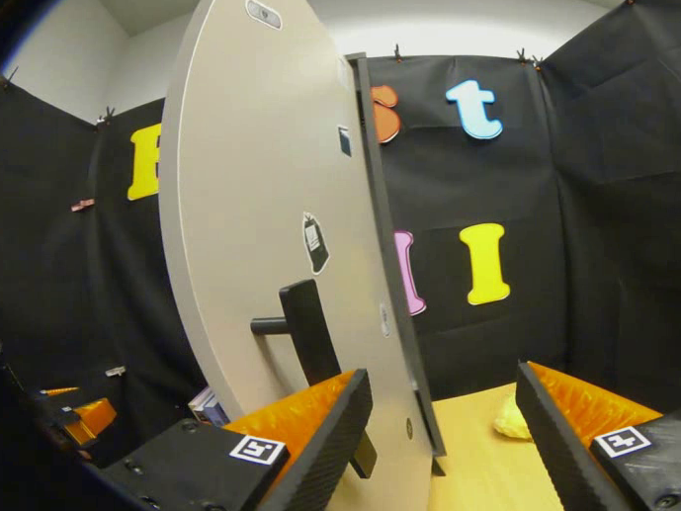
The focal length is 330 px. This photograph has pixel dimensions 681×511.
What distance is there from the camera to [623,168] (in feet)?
1.734

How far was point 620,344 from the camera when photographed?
624 mm

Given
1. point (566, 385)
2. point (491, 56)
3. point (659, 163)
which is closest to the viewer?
point (566, 385)

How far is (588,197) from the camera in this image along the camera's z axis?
2.270 feet

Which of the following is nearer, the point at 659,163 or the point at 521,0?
the point at 659,163

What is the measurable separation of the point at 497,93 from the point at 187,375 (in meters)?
1.459

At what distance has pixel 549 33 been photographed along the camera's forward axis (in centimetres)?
81.6

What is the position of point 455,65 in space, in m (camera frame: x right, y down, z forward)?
(0.336, -0.716, 0.820)

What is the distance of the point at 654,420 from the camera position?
0.048m

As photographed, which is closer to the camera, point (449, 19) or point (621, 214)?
point (621, 214)

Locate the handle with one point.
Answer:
(306, 339)

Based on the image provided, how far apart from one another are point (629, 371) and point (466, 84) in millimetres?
1169

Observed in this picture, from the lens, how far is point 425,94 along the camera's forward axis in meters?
0.833

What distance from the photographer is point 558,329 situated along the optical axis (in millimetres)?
882

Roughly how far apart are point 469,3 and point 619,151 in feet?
3.377

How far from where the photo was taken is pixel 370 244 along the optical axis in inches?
14.87

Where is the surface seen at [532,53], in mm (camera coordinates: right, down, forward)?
(676, -891, 810)

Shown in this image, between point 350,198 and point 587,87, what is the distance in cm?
83.3
